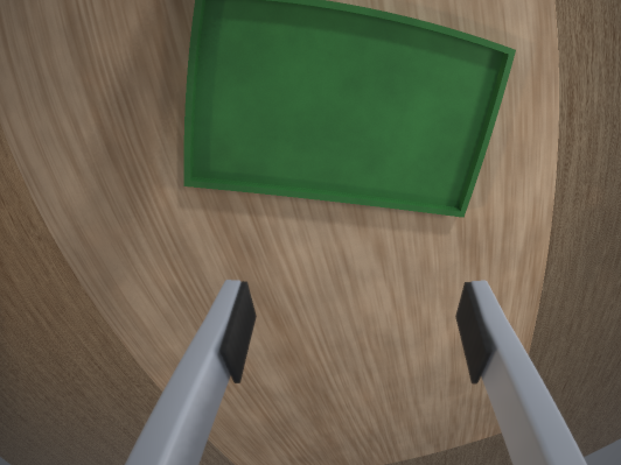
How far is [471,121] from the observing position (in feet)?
0.89

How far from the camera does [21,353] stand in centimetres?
165.5

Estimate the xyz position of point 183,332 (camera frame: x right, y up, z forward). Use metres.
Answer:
(-0.144, -0.111, 0.391)

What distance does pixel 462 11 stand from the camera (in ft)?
0.75

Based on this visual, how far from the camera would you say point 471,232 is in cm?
33.1

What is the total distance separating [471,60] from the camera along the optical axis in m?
0.25

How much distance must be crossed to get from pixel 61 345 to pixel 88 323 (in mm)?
326

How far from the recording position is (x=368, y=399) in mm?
465

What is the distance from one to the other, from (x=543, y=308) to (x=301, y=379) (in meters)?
1.58

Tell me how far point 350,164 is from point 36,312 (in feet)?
6.21

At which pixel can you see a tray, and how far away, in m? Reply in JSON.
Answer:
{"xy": [337, 103], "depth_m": 0.267}

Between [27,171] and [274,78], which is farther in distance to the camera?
[27,171]

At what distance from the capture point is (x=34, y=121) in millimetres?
264

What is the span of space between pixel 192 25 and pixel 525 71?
263 mm

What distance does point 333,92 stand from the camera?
0.861 feet

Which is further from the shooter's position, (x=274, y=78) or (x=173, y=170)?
(x=173, y=170)

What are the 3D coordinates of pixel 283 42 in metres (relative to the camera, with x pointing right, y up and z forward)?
(-0.023, 0.136, 0.243)
